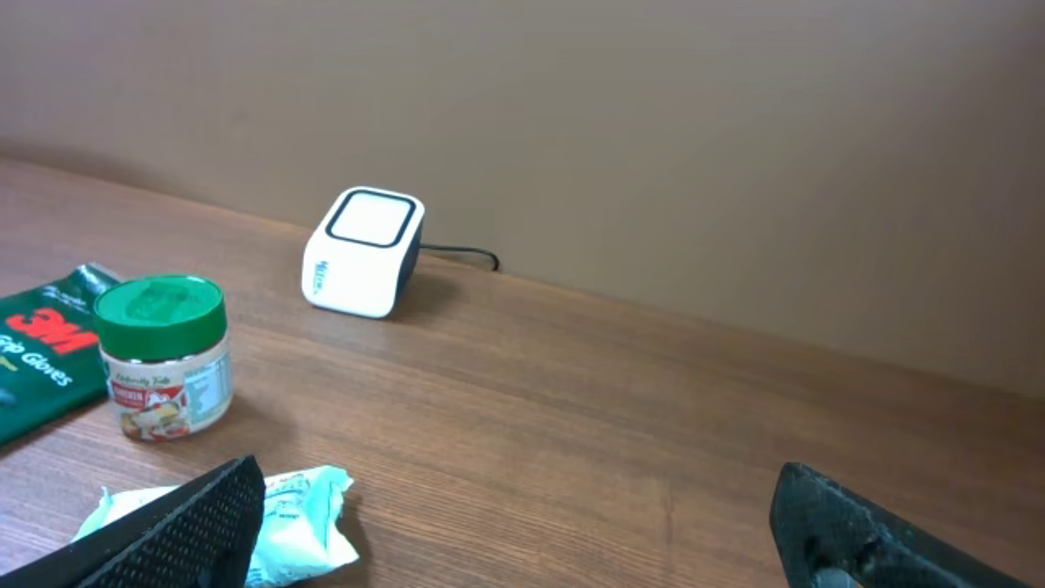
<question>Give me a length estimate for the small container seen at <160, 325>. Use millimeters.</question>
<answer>98 millimeters</answer>
